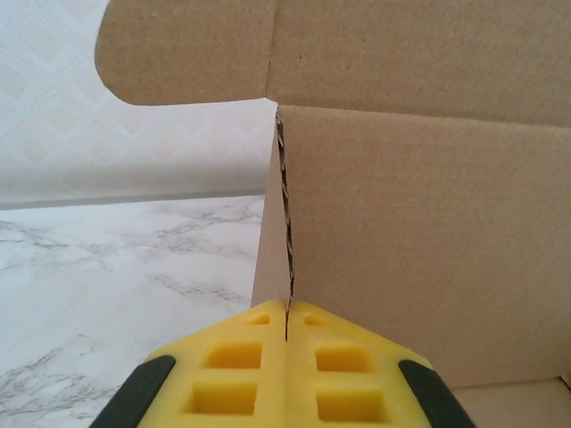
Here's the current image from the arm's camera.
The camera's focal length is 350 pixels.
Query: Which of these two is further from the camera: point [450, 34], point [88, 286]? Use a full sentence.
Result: Between point [450, 34] and point [88, 286], the object deeper in the scene is point [88, 286].
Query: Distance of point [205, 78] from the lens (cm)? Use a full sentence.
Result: In camera coordinates, point [205, 78] has a depth of 8.0 cm.
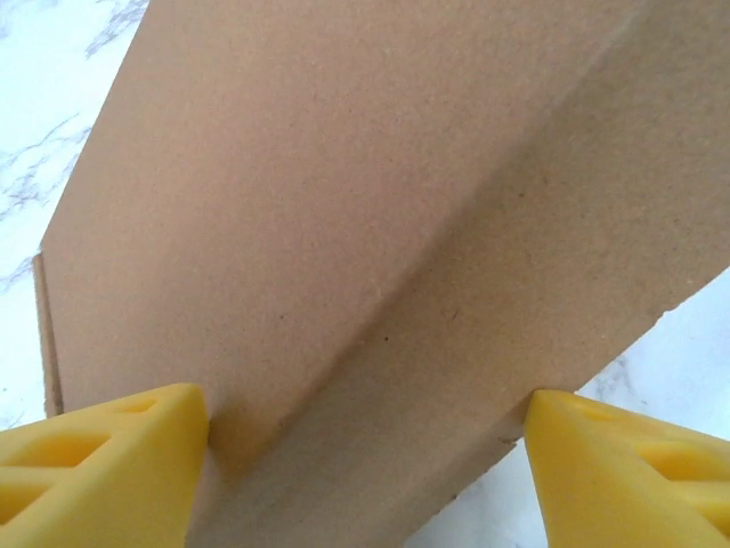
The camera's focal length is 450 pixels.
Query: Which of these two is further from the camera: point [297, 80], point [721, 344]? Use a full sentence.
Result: Between point [297, 80] and point [721, 344], the object deeper in the scene is point [721, 344].
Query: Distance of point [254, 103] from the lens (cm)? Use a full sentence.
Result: In camera coordinates, point [254, 103] has a depth of 10.5 cm.
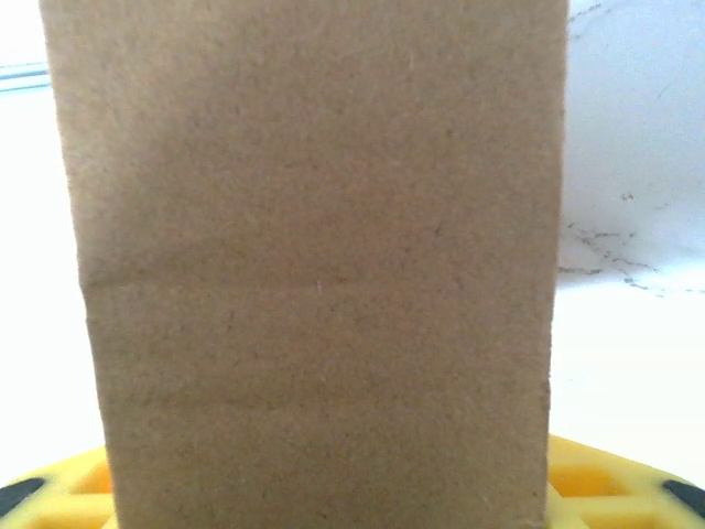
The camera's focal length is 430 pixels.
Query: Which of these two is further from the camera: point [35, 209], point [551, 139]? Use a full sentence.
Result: Between point [35, 209] and point [551, 139], the object deeper in the scene is point [35, 209].
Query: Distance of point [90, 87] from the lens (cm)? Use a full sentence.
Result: In camera coordinates, point [90, 87] has a depth of 4.9 cm.
